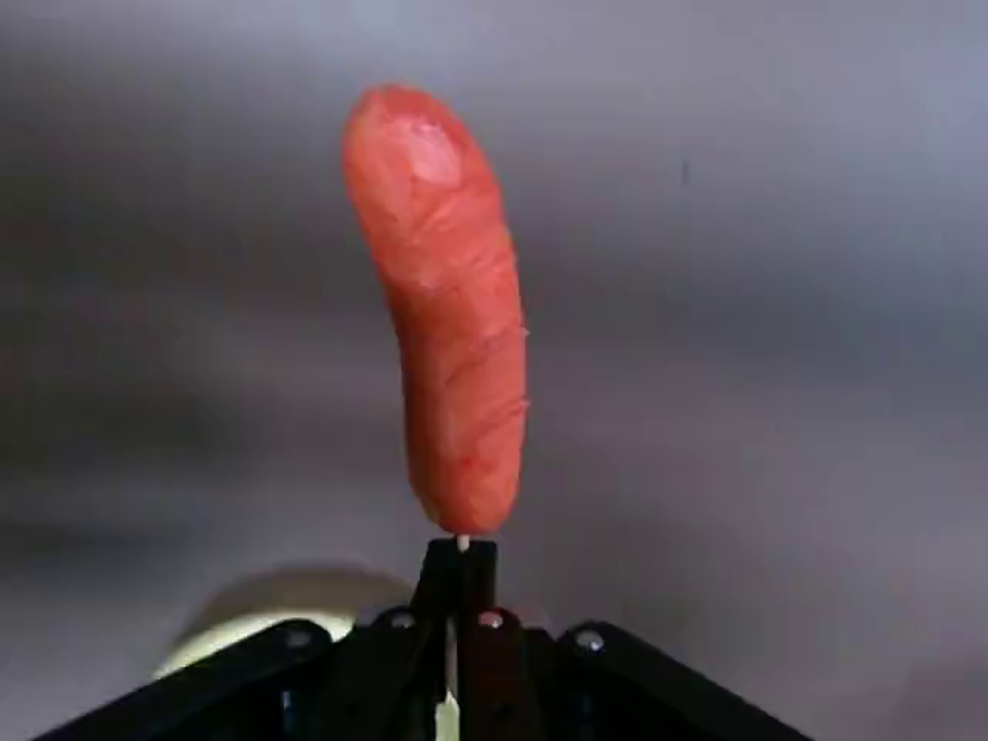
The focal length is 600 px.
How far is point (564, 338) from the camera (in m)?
0.30
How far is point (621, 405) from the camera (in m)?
0.31
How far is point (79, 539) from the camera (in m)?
0.32
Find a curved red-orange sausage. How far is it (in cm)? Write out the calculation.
Location: (448, 309)
Endpoints: (402, 87), (498, 527)
Apparent size = √((498 - 402)² + (527 - 87)²) = 450 px
Physical size ≈ 8.7 cm
Distance from the camera = focal length · physical size / apparent size = 600 · 8.7 / 450 = 11.6 cm
